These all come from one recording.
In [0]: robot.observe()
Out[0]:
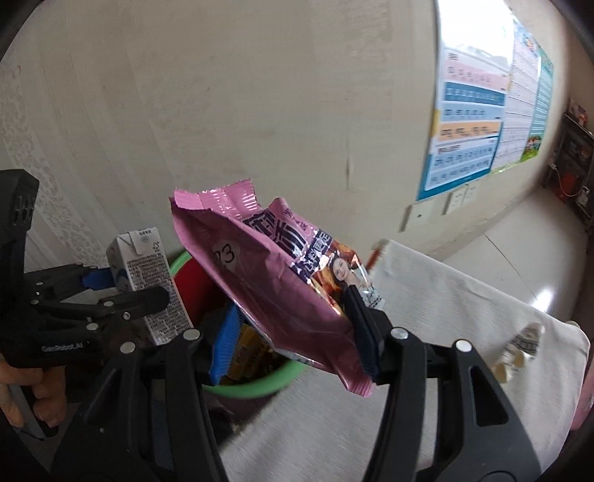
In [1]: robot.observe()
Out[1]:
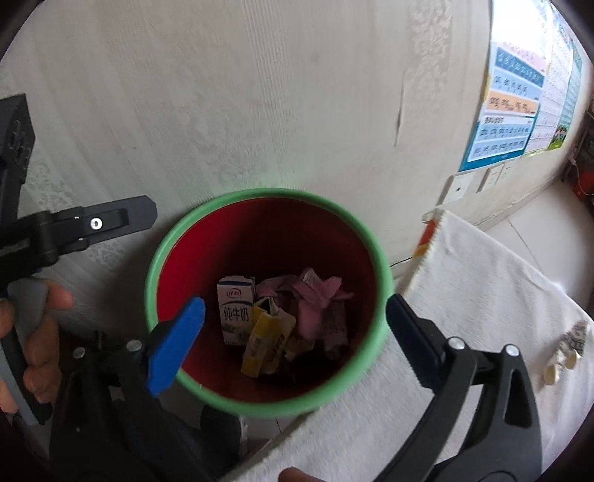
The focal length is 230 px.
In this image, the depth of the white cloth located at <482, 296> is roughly 18 centimetres.
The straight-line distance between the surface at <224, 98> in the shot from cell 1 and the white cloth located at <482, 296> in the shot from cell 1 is 34 centimetres.
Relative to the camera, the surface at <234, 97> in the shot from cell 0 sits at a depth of 23 centimetres.
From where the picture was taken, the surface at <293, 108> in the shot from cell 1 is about 21 centimetres away.
